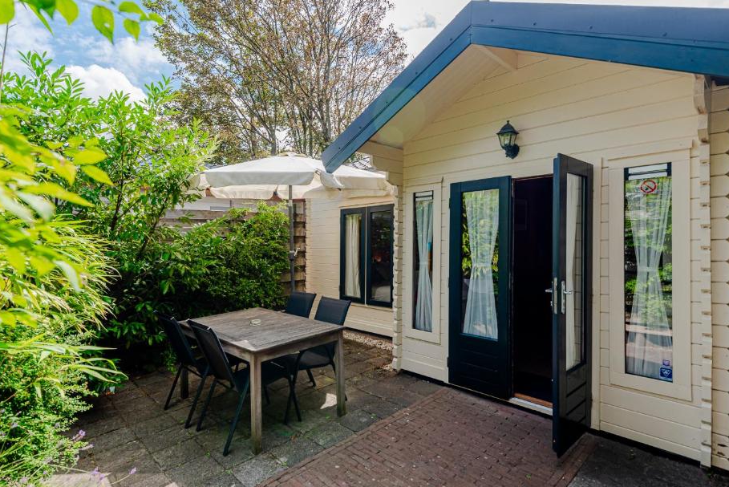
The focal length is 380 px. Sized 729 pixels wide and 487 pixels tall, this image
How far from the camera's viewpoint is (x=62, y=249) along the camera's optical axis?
2042 mm

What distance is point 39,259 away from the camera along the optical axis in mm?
642

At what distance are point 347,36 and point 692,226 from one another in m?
11.3

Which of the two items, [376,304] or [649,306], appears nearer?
[649,306]

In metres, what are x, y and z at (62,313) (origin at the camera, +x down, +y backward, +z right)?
(0.45, -2.42, -1.98)

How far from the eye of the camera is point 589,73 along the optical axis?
10.3 feet

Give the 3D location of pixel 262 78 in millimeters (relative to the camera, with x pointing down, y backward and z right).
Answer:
(-5310, -11925, -3289)

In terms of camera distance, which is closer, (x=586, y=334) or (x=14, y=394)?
(x=14, y=394)

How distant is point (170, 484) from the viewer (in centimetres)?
244

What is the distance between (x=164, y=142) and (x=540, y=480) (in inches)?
170

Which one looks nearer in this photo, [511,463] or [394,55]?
[511,463]

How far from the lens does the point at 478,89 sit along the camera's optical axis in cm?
381

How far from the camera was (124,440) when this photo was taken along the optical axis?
9.62ft

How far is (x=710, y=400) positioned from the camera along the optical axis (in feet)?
8.78

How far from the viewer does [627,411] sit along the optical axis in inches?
119

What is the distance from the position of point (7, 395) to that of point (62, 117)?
232 centimetres

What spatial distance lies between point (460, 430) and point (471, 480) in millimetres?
645

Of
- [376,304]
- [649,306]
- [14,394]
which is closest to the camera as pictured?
[14,394]

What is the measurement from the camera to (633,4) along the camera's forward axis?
7.32ft

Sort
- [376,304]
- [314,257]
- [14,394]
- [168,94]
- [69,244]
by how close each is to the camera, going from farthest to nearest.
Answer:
[314,257], [376,304], [168,94], [69,244], [14,394]

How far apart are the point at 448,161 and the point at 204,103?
10.9 metres

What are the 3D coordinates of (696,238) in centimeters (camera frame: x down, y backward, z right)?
(-4, -272, 229)

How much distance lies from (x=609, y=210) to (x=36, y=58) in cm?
490
